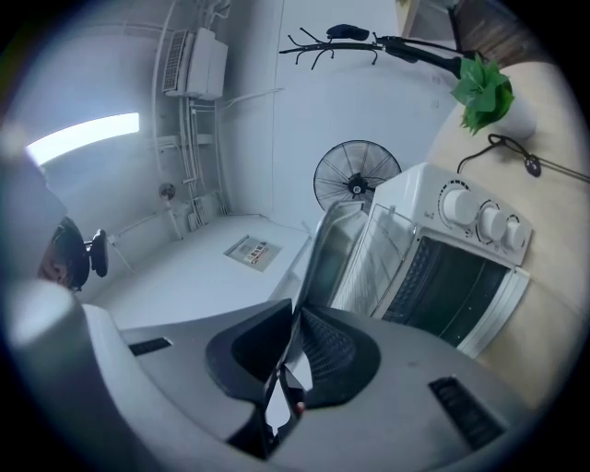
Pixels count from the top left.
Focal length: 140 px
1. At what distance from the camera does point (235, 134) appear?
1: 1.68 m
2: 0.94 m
1
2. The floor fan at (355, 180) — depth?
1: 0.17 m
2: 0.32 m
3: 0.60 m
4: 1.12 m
4
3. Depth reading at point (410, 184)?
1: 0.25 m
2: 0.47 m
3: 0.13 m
3
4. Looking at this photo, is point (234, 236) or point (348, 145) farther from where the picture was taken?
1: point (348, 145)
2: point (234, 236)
2
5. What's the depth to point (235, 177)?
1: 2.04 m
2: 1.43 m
1
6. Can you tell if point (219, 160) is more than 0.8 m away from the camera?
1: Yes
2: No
1
